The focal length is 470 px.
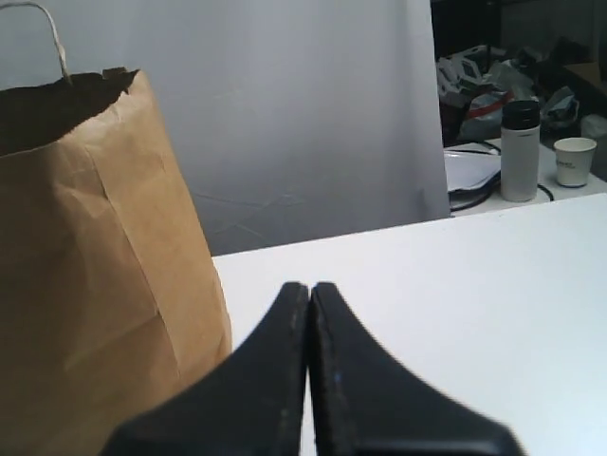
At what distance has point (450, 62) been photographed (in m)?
3.575

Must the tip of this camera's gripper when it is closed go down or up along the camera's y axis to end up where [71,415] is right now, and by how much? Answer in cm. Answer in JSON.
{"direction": "down", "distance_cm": 10.7}

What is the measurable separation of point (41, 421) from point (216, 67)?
611mm

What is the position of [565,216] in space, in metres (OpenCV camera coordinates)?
(0.334, 0.008, 0.599)

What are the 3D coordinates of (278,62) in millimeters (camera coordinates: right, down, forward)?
(-41, -249, 791)

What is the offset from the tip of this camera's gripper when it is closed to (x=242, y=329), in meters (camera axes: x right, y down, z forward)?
(-0.065, 0.092, 0.373)

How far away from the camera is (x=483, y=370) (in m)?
0.397

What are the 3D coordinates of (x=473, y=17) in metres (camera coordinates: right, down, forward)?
(1.284, -1.443, 3.540)

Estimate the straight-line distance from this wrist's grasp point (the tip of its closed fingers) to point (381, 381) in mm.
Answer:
51

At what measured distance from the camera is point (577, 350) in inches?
15.78

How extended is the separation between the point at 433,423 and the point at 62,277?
269 millimetres

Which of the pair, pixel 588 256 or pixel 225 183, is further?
pixel 225 183

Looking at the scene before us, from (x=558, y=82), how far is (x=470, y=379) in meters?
3.685

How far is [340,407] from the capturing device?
0.062 metres

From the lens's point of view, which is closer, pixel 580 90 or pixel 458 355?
pixel 458 355

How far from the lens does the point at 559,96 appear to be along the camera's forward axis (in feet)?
11.328

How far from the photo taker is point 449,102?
11.073 ft

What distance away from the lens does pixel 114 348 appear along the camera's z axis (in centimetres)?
31.5

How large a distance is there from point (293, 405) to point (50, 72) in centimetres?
87.8

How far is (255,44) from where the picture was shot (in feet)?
2.558

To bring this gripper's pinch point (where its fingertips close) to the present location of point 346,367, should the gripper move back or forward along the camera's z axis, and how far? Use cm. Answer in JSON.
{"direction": "back", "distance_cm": 4.4}

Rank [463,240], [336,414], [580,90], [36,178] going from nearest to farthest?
[336,414] → [36,178] → [463,240] → [580,90]

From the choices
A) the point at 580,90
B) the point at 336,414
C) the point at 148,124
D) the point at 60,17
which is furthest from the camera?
the point at 580,90

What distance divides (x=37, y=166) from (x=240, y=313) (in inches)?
12.45

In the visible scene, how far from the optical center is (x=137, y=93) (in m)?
0.335

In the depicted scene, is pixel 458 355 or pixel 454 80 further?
pixel 454 80

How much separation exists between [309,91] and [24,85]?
1.578 ft
